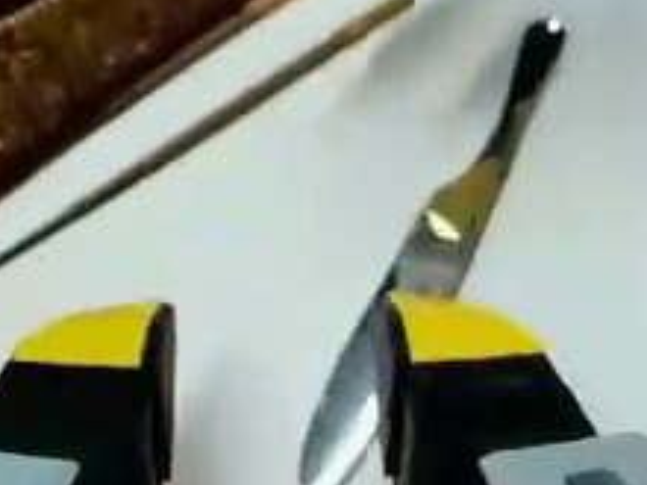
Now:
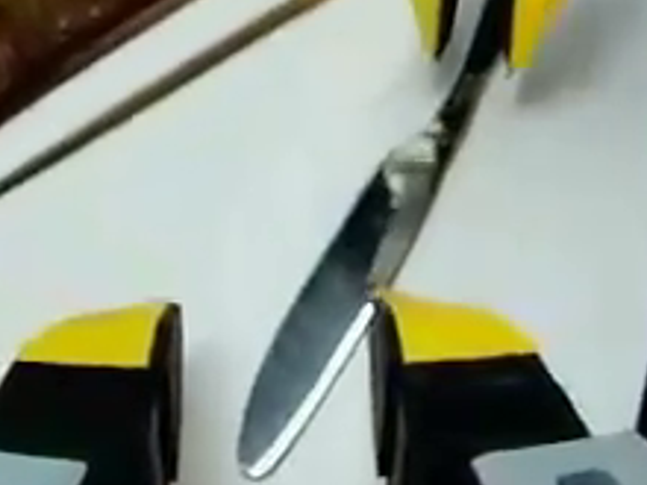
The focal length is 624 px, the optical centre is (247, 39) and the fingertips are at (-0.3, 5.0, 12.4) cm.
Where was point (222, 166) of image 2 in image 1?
[273, 203]
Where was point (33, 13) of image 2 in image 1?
[82, 52]
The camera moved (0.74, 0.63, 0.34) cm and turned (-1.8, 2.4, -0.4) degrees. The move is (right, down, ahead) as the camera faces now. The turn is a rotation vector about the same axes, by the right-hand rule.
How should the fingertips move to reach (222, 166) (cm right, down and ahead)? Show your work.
Same point in image 1: (273, 203)
Lens distortion: small
With the camera's turn undone = (273, 203) rotated by (1.8, -2.4, 0.4) degrees = (246, 182)
Parallax in x = 246 - 222 = 24 px
Pixels from centre = 246 - 247 = -1 px
Depth = (focal length * move right - pixels from centre * move ahead) / parallax = (624 * 0.74 - (-1) * 0.34) / 24 = (461.76 - (-0.34)) / 24 = 462.1 / 24 = 19.3 cm
Right of the camera = (x - centre x) * depth / focal length = (222 - 247) * 19.3 / 624 = -0.8 cm
Down from the camera = (y - centre y) * depth / focal length = (166 - 39) * 19.3 / 624 = 3.9 cm
Offset = (right, down, depth) - fingertips = (-0.8, 3.9, 19.3) - (-0.3, 5.0, 12.4) = (-0.5, -1.1, 6.9) cm
Between the fingers? no
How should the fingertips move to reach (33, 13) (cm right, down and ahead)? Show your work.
Same point in image 1: (82, 52)
Lens distortion: too large to triangulate
Depth: about 22.0 cm
Right of the camera: about -7.9 cm
Down from the camera: about -1.0 cm
Offset = (right, down, depth) - fingertips = (-7.9, -1.0, 22.0) - (-0.3, 5.0, 12.4) = (-7.6, -6.0, 9.6) cm
Between the fingers? no
